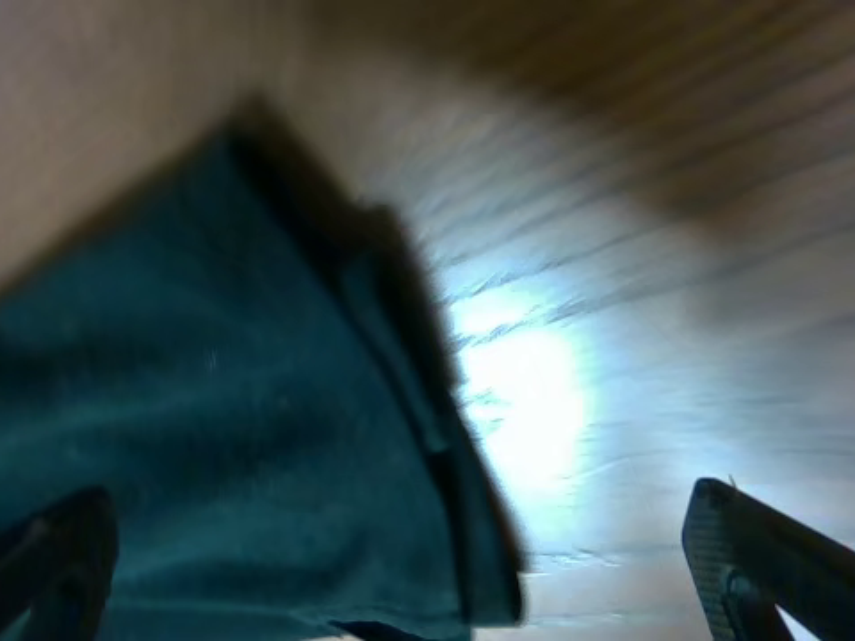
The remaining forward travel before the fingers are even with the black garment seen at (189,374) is 6.5 cm.
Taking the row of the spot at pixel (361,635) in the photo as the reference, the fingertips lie above it.
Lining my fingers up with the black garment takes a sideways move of 5.6 cm left.
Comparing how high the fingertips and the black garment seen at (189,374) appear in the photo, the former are lower.
